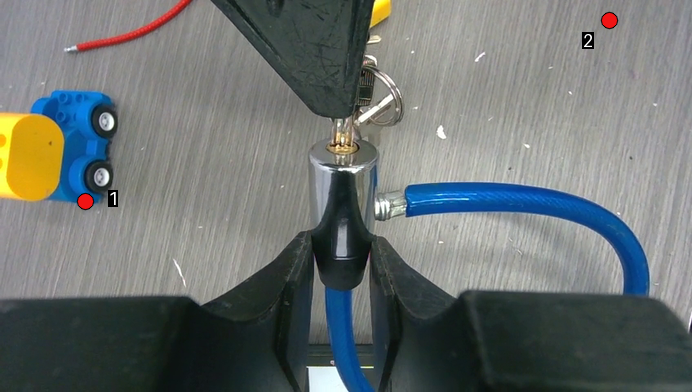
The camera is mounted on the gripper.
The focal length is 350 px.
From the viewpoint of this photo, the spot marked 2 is 25.6 centimetres away.
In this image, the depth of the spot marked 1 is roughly 29.2 centimetres.
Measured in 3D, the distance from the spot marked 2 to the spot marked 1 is 43.4 centimetres.
